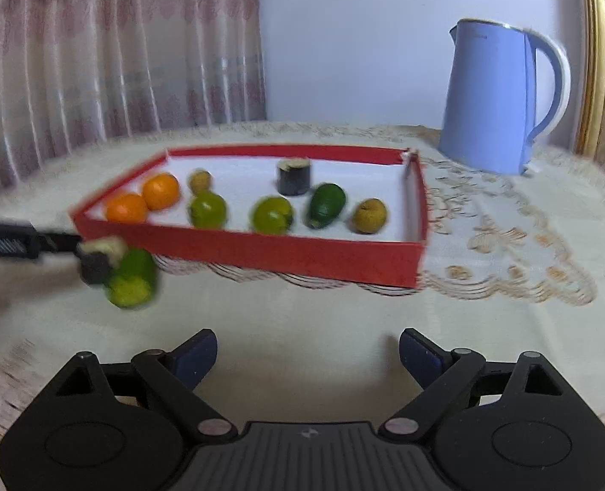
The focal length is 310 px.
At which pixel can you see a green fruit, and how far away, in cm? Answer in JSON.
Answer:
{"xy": [131, 277], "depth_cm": 17.8}

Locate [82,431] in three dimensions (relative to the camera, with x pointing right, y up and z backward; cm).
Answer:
(-4.5, -3.7, -4.5)

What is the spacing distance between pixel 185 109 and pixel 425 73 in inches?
33.39

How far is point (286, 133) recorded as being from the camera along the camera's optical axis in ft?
1.796

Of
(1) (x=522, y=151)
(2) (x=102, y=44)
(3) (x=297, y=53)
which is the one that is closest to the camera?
(1) (x=522, y=151)

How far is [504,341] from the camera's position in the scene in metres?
0.153

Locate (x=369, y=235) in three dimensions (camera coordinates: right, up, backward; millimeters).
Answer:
(53, 8, -251)

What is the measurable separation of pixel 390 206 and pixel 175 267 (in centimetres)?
19.5

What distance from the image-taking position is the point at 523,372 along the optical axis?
6.7 cm

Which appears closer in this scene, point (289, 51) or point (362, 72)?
point (362, 72)

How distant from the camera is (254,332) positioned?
17.3cm

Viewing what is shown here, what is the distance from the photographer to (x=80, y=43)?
0.641 meters

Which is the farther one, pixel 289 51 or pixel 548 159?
pixel 289 51

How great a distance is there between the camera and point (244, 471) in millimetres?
43

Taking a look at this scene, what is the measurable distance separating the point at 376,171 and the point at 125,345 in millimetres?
294

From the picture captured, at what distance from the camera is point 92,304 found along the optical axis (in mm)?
191

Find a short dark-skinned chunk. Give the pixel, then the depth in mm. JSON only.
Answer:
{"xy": [99, 260], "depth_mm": 195}

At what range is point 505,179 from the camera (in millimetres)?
370

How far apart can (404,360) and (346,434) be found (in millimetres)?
74
